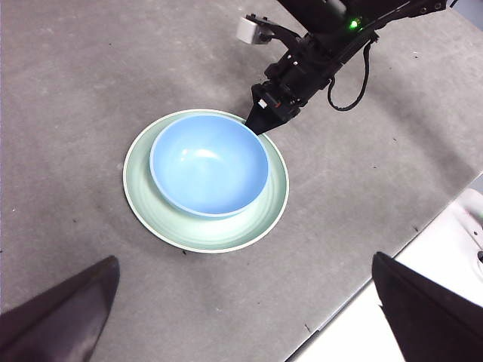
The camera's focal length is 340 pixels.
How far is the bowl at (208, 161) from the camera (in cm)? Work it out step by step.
True span ≈ 14.3 cm
Edges: (149, 165), (268, 165)
Apparent span = 268 - 149 = 119 px
Distance from the camera = focal length * true span / apparent span = 340 * 14.3 / 119 = 40.9 cm
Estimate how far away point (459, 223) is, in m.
0.500
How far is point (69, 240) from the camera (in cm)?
36.5
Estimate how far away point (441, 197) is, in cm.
52.0
